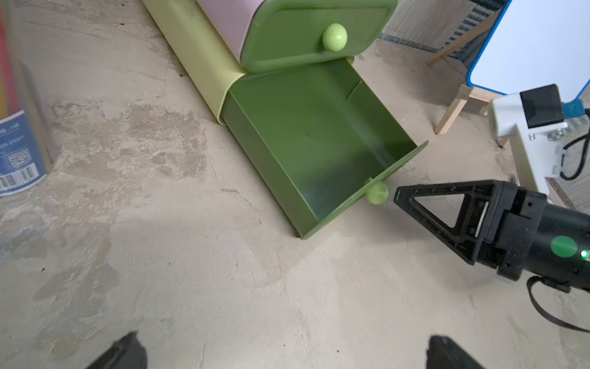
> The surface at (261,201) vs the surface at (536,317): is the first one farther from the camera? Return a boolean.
False
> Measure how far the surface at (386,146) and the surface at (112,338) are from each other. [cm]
Straight line: 35.1cm.
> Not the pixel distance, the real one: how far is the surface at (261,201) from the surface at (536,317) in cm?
I'd say 37.5cm.
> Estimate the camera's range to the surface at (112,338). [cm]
Roughly 19.3cm.
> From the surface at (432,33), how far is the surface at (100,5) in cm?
Approximately 63.7cm.
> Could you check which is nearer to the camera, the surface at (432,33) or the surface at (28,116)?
It looks like the surface at (28,116) is nearer.
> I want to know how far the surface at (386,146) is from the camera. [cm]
Estimated at 40.3cm.
